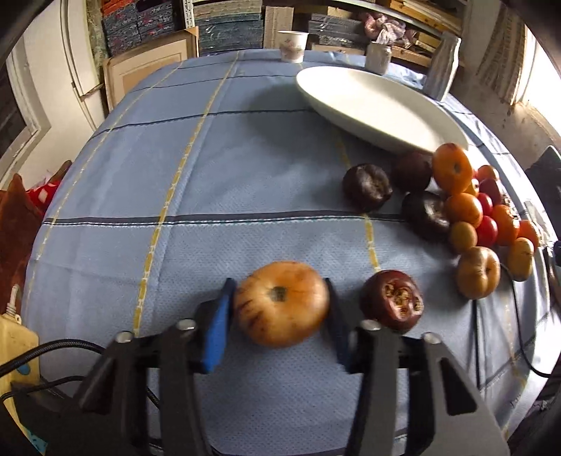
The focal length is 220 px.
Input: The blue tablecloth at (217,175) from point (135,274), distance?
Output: 10.4 cm
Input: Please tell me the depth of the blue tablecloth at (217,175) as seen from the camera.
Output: 17.5 cm
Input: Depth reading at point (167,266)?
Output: 13.1 cm
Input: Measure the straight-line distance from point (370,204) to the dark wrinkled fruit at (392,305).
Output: 7.8 cm
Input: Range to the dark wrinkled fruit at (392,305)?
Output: 10.0 cm
